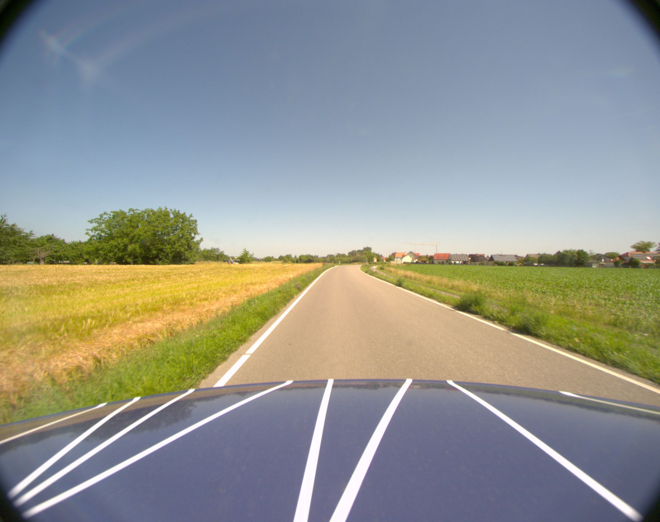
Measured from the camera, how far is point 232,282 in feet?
68.8

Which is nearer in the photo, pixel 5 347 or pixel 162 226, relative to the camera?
pixel 5 347

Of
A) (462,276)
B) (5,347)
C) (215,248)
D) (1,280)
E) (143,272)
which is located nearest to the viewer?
(5,347)

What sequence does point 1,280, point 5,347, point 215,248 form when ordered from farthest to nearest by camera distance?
point 215,248 → point 1,280 → point 5,347

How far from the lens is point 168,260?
39604 millimetres

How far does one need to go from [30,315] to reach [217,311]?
7189 millimetres

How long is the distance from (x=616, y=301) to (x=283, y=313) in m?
23.1

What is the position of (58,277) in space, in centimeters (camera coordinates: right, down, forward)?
(-2370, 122, 2015)

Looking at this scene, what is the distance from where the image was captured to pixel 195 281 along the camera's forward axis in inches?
747

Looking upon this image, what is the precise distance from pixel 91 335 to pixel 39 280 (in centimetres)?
1993

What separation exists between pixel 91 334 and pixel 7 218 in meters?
50.2

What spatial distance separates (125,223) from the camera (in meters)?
36.7

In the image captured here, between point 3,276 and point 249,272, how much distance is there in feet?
69.1

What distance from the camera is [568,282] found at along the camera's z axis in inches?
1015

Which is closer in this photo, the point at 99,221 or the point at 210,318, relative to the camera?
the point at 210,318

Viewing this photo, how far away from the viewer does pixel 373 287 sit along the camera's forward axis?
14.7 m

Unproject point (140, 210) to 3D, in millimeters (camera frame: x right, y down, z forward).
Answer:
(-33097, -9177, 40170)

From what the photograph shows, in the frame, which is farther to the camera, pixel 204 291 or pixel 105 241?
pixel 105 241

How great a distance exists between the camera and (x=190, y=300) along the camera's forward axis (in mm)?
10184

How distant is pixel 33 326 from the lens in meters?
6.48

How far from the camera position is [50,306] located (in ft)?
31.2

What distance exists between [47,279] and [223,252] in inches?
2046

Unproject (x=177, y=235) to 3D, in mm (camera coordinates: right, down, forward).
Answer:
(-25971, -4690, 39233)
